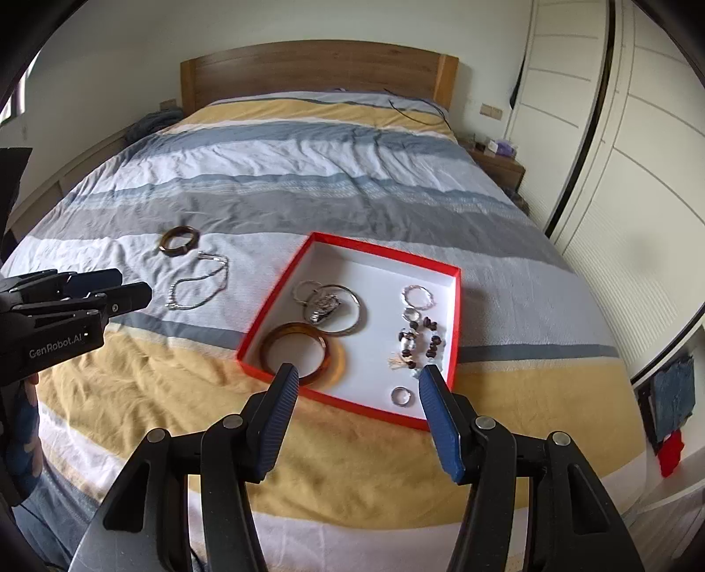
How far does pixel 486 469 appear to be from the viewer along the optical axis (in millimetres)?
56

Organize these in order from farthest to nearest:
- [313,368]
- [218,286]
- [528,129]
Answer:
[528,129] → [218,286] → [313,368]

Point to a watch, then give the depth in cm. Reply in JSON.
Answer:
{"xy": [324, 306], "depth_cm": 32.0}

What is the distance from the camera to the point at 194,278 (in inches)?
13.39

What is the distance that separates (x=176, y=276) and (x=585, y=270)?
1.437 meters

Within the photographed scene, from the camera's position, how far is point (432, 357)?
0.949 feet

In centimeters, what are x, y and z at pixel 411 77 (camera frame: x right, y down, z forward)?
(32.9, -138.3, 124.5)

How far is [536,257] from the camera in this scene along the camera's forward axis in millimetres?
436

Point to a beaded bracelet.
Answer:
(418, 339)

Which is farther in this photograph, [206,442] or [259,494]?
[259,494]

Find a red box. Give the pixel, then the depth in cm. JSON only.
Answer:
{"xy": [388, 252], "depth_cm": 34.9}

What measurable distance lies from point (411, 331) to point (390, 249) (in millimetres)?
109

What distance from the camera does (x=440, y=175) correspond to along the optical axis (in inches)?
26.85

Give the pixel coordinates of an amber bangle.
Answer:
(323, 345)

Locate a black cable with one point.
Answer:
(439, 110)

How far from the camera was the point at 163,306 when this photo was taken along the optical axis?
0.302m

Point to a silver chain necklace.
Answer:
[200,288]

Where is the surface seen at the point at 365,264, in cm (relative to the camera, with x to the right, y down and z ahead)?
(0.9, -4.8, 37.2)

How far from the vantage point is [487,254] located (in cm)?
42.2

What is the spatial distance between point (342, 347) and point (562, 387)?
28.5 centimetres

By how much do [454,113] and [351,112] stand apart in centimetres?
83.8

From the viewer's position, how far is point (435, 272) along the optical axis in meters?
0.348

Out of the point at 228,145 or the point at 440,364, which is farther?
the point at 228,145
